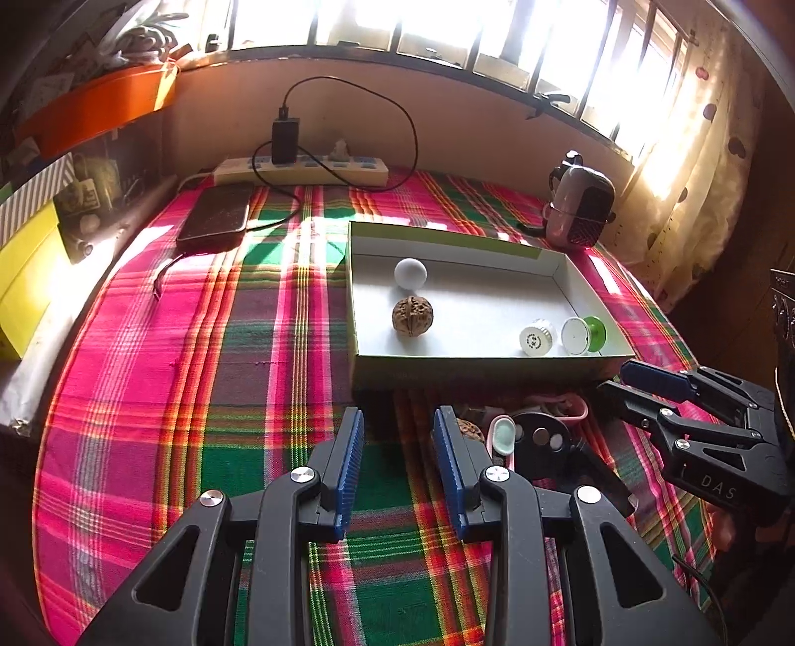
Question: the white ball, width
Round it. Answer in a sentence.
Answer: From the image, the width of the white ball is estimated at 3 cm.

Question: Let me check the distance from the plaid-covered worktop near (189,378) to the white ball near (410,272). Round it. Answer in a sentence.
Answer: Measured point to point, the plaid-covered worktop and the white ball are 18 cm apart.

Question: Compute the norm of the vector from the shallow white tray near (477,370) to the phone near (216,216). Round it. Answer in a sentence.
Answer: The 3D distance between the shallow white tray and the phone comes to 30 cm.

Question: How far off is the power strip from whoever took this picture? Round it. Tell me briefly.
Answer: The power strip sits 37 cm from the camera.

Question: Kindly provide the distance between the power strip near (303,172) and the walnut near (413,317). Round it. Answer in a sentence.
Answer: The Euclidean distance from the power strip to the walnut measures 31 cm.

